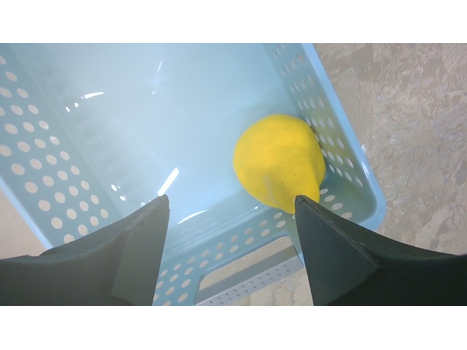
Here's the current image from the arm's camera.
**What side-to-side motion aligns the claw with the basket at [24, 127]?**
Maybe 6.2 inches left.

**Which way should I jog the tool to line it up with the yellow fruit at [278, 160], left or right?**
Should be right.

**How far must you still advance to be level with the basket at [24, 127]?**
3.0 inches from the fingertips.

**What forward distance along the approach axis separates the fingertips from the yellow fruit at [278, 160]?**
Roughly 1.6 inches ahead of the tips.

